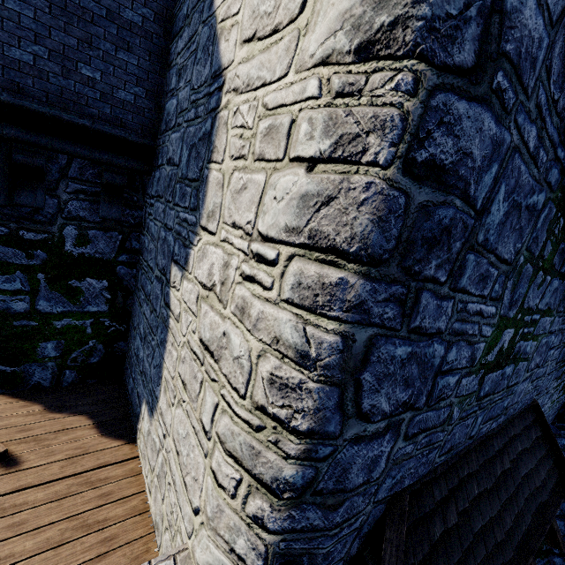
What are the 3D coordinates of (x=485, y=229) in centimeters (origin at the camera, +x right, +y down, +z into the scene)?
(123, -32, 171)

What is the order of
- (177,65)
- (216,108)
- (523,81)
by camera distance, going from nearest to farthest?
(523,81) → (216,108) → (177,65)

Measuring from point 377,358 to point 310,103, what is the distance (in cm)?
141

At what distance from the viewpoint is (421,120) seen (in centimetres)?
127

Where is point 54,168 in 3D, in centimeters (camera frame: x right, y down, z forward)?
(-341, -171, 422)

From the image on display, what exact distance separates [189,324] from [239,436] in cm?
122

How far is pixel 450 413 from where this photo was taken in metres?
2.54

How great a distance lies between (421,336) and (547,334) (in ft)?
11.1

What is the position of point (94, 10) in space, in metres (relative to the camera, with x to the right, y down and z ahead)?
(-2.38, -3.44, 3.57)

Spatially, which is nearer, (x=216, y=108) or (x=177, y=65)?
(x=216, y=108)

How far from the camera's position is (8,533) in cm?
304

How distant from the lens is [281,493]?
68.8 inches

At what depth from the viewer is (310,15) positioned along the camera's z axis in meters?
1.47

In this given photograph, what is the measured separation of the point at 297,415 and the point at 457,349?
4.40ft

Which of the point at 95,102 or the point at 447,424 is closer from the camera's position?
the point at 447,424

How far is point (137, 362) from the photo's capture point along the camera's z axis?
4.77 metres

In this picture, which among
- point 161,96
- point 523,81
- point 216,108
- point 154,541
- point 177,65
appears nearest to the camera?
point 523,81

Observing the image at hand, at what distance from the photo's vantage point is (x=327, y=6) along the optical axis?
1.37 m

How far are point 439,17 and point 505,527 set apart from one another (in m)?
5.04

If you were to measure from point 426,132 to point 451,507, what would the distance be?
352 centimetres

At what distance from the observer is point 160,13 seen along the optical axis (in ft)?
12.9

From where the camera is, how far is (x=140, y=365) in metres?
4.52

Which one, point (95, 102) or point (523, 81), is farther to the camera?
point (95, 102)
